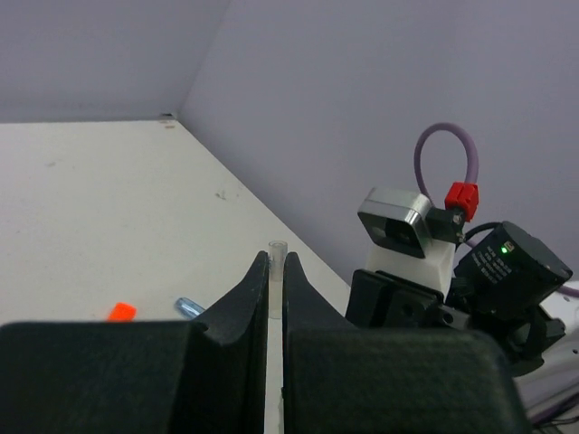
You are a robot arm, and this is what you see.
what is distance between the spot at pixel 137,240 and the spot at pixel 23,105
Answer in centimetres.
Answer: 32.3
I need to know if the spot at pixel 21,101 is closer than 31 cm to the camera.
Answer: No.
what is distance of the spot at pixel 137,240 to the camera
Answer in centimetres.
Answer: 53.4
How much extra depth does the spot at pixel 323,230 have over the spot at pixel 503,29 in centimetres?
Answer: 24.3
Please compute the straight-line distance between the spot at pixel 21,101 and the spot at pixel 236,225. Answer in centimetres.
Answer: 41.9
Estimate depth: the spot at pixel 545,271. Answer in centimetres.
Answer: 23.7
